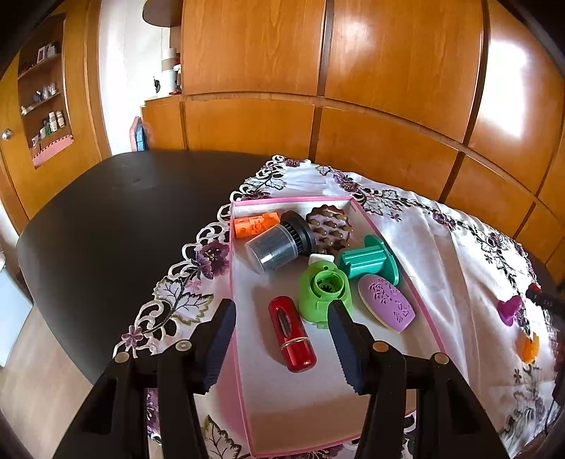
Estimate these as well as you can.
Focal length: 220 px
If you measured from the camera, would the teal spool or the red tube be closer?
The red tube
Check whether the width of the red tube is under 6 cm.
Yep
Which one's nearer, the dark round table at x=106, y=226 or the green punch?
The green punch
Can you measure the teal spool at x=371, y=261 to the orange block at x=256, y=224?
14.7 cm
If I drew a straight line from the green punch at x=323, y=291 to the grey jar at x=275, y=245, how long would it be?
7.1 cm
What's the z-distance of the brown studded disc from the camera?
24.5 cm
